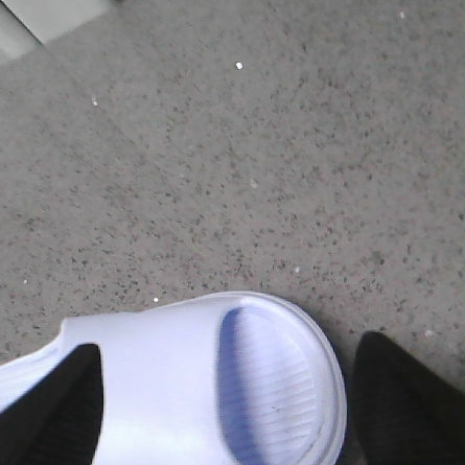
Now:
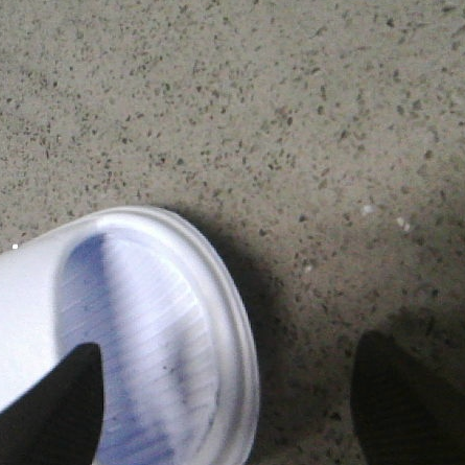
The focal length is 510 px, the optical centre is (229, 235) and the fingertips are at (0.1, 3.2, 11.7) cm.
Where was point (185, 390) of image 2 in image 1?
[288, 424]
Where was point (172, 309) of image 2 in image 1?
[286, 369]
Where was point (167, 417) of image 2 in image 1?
[271, 440]
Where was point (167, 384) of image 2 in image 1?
[274, 418]
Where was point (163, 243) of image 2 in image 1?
[288, 323]
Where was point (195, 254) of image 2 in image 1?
[313, 336]
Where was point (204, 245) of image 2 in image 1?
[318, 331]
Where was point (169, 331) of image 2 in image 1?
[280, 382]
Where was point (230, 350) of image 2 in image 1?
[330, 402]
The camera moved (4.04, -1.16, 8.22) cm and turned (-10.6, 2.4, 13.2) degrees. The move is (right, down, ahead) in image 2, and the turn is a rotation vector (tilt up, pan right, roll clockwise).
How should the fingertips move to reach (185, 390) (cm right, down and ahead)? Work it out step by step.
Same point in image 1: (288, 424)
Lens distortion: small
With the camera's turn undone = (288, 424) rotated by (10.6, -2.4, -13.2) degrees = (293, 308)
Disparity in x = 293 - 185 = 108 px
Pixels from centre = 293 - 229 = 64 px
Depth = (focal length * move right - pixels from centre * move ahead) / disparity = (510 * 4.04 - 64 * 8.22) / 108 = (2060.4 - 526.08) / 108 = 1534.32 / 108 = 14.2 cm
Right of the camera = (x - centre x) * depth / focal length = (185 - 229) * 14.2 / 510 = -1.2 cm
Down from the camera = (y - centre y) * depth / focal length = (390 - 235) * 14.2 / 510 = 4.3 cm
Offset = (right, down, depth) - fingertips = (-1.2, 4.3, 14.2) - (0.1, 3.2, 11.7) = (-1.3, 1.1, 2.5) cm
Between the fingers? no
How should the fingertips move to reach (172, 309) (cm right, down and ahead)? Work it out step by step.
Same point in image 1: (286, 369)
Lens distortion: small
With the camera's turn undone = (286, 369) rotated by (10.6, -2.4, -13.2) degrees = (281, 259)
Disparity in x = 281 - 172 = 109 px
Pixels from centre = 281 - 229 = 52 px
Depth = (focal length * move right - pixels from centre * move ahead) / disparity = (510 * 4.04 - 52 * 8.22) / 109 = (2060.4 - 427.44) / 109 = 1632.96 / 109 = 15.0 cm
Right of the camera = (x - centre x) * depth / focal length = (172 - 229) * 15.0 / 510 = -1.7 cm
Down from the camera = (y - centre y) * depth / focal length = (309 - 235) * 15.0 / 510 = 2.2 cm
Offset = (right, down, depth) - fingertips = (-1.7, 2.2, 15.0) - (0.1, 3.2, 11.7) = (-1.8, -1.0, 3.3) cm
Between the fingers? no
